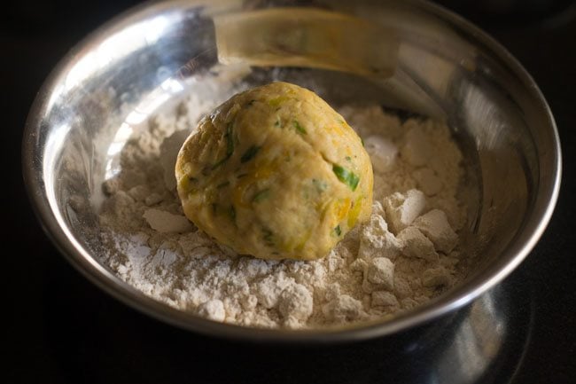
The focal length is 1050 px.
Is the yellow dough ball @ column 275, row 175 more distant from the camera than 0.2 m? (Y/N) Y
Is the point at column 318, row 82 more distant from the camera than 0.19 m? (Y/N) Y
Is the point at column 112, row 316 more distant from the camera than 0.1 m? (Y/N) Y
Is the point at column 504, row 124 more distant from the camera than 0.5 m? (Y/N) N
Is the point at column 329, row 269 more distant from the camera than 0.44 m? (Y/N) N
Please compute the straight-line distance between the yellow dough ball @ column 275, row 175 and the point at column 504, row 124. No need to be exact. They're about 3 in apart.
